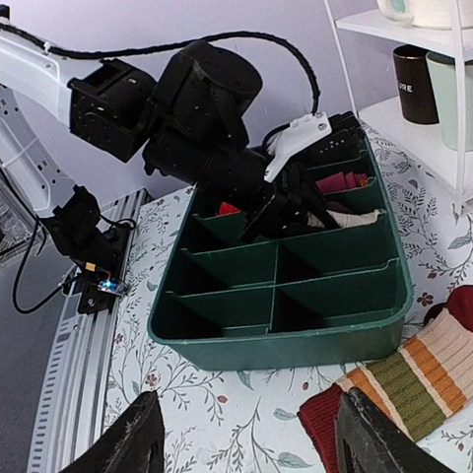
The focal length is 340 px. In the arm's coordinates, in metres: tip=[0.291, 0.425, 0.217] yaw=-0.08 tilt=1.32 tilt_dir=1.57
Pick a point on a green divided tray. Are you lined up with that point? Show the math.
Green divided tray: at (321, 298)
Going straight down, the gripper lands: below the image
Error right in the image: about 0.019 m
Error up in the image: about 0.160 m
Image right, in the arm's axes = (cos(yaw), sin(yaw)) = (cos(-0.08), sin(-0.08)) = (0.997, -0.080)
Image up, in the arm's axes = (-sin(yaw), cos(yaw)) = (0.080, 0.997)
Move = error right * image right + error up * image up = 0.019 * (0.997, -0.080) + 0.160 * (0.080, 0.997) = (0.032, 0.158) m
Goal = tip + move = (0.291, 0.425) + (0.032, 0.158) = (0.323, 0.583) m
Distance to move = sqrt(0.032^2 + 0.158^2) = 0.161 m
Lined up (within 0.02 m)? 0.161 >= 0.02, so no
